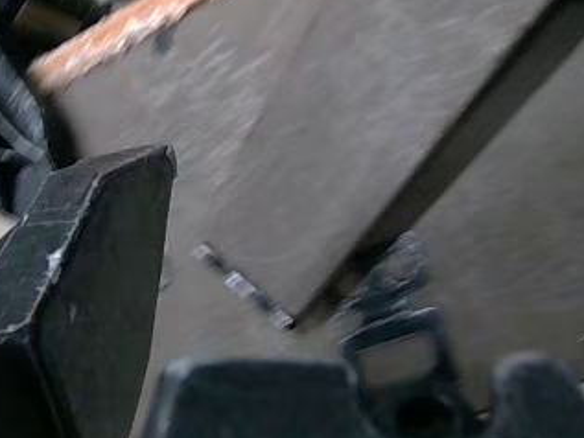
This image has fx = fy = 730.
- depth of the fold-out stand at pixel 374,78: 12.9 centimeters
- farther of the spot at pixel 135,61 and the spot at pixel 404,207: the spot at pixel 135,61
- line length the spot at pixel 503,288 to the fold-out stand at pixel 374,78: 4.4 centimeters
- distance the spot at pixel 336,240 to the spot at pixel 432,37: 4.0 centimeters
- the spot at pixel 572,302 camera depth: 12.2 centimeters
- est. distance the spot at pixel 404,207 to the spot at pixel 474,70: 2.9 centimeters
